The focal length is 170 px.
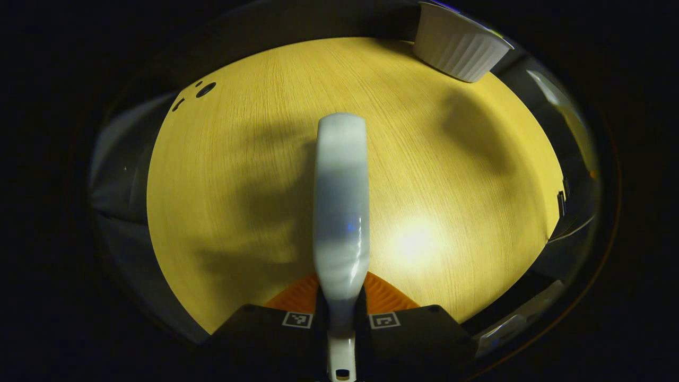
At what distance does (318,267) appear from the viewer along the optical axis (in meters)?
0.089

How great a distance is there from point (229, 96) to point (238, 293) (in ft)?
1.036

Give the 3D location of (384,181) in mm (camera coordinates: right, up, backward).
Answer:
(45, 14, -161)

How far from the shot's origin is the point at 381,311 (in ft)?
0.219

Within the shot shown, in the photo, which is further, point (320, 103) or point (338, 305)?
point (320, 103)

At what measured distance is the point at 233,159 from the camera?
0.168m

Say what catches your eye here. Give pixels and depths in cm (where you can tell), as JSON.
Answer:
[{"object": "bin", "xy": [458, 44]}, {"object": "small white-handled broom", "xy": [340, 202], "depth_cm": 9.3}]

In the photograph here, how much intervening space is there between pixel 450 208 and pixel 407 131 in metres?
0.108

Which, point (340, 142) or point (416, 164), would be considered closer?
point (340, 142)

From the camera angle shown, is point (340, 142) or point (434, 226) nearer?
point (340, 142)

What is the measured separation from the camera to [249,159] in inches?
6.60

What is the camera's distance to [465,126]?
0.172 m

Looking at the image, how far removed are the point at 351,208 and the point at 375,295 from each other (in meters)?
0.061

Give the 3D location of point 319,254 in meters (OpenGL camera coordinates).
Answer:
(-0.011, -0.038, -0.089)

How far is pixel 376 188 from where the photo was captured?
160 millimetres

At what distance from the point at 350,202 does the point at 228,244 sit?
15.5 cm

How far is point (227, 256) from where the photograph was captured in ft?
0.495

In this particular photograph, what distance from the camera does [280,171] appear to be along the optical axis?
16.5 centimetres
